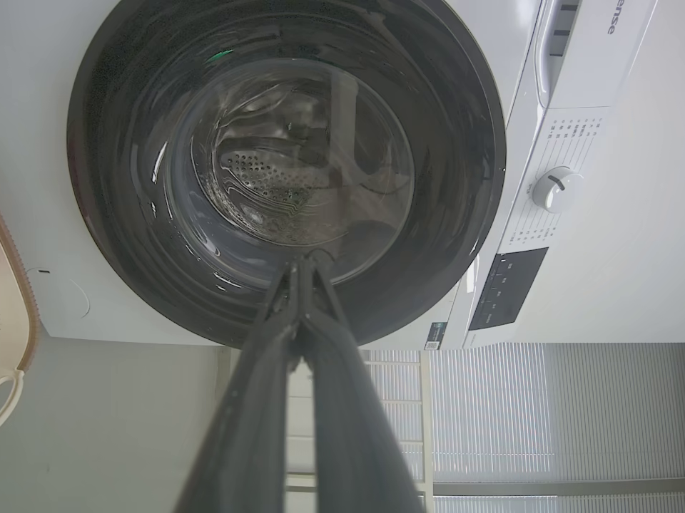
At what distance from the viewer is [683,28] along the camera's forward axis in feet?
1.275

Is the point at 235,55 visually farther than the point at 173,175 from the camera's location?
No

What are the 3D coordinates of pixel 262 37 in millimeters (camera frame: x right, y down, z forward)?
(-80, -219, 334)

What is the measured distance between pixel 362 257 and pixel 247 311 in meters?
0.182

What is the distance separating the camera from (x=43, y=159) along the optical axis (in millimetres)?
398

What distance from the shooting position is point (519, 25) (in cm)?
35.6

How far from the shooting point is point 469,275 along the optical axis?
0.541 m

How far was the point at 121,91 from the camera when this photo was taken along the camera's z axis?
13.06 inches

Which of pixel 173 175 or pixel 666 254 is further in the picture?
pixel 666 254

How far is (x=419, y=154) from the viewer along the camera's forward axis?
41.1 centimetres

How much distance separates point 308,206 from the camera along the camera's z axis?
1.678ft

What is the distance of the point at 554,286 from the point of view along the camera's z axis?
1.985 ft

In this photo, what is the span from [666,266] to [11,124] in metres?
0.976

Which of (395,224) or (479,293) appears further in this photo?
(479,293)

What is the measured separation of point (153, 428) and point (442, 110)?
3.836 feet

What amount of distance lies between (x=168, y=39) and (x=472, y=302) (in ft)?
1.749

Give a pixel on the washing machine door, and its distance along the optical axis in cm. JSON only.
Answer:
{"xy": [138, 85], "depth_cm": 33.2}

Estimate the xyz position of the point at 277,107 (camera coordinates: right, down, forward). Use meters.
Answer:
(-0.082, -0.185, 0.423)
